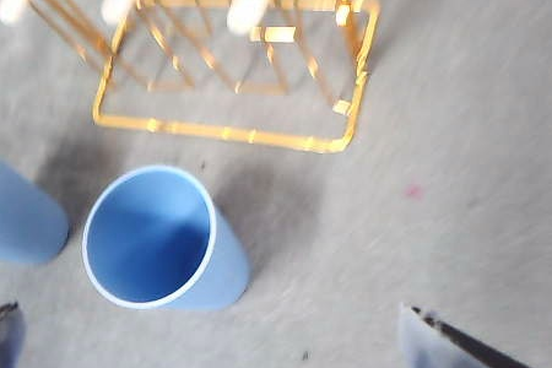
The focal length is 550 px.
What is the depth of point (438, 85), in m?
0.388
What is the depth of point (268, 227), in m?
0.399
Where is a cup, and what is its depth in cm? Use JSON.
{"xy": [158, 244], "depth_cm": 38.7}
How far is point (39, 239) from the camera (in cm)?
42.2
